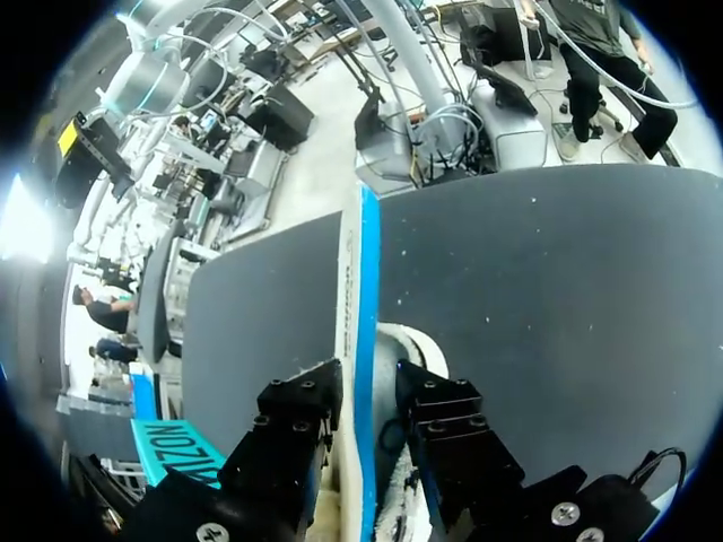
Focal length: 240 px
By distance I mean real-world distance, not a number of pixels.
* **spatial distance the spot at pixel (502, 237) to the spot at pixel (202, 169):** 2.58 m
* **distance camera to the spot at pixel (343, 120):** 1.60 m
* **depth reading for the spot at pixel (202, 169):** 1.76 m
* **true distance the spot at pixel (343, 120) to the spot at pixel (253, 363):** 1.91 m
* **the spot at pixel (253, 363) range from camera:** 0.27 m
